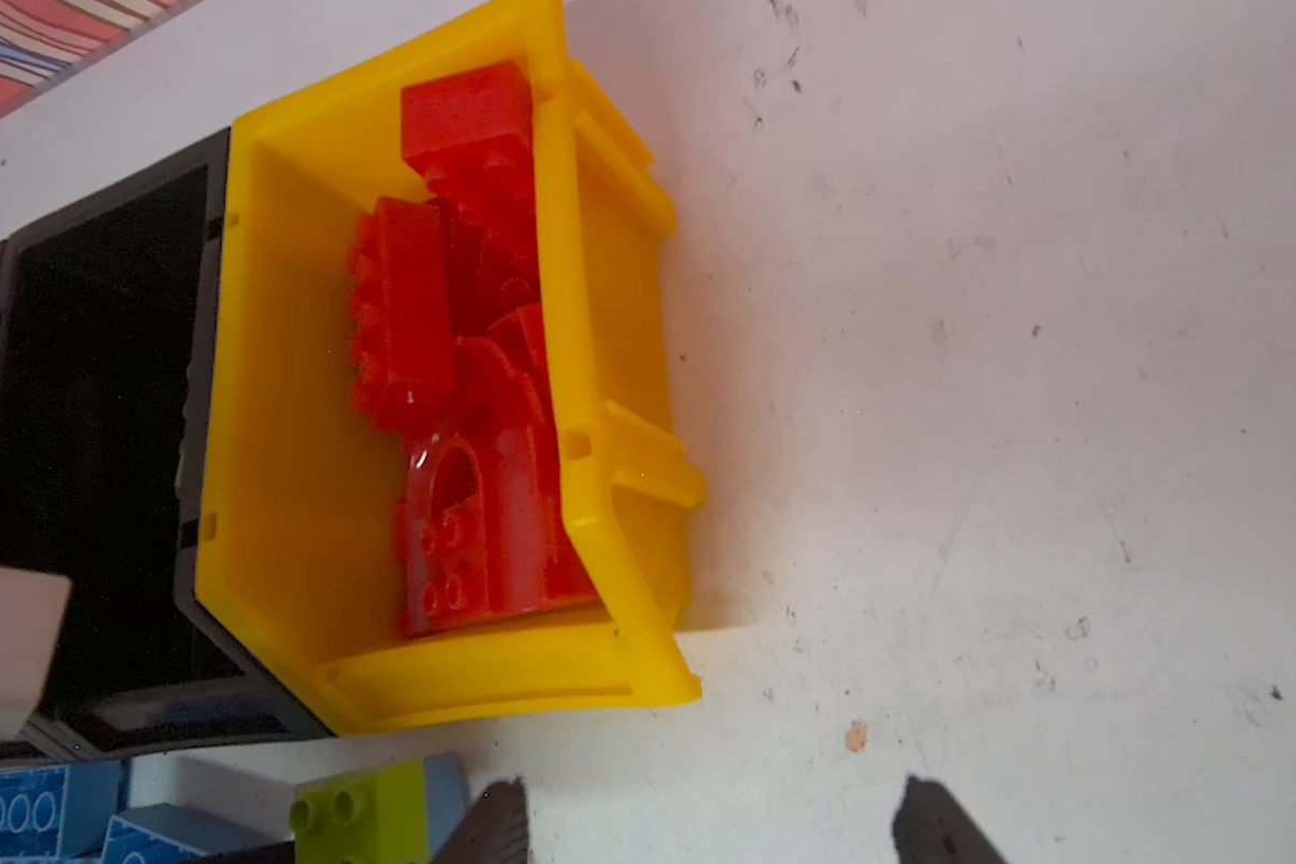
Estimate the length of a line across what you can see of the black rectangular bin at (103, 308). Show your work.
Actual span ~ 18.4 cm
Edge pixels: (74, 205), (166, 748)
Span in pixels = sqrt((166 - 74)**2 + (748 - 205)**2) = 551 px
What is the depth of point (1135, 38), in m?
0.213
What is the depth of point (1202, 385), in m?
0.188
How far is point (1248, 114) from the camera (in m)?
0.198
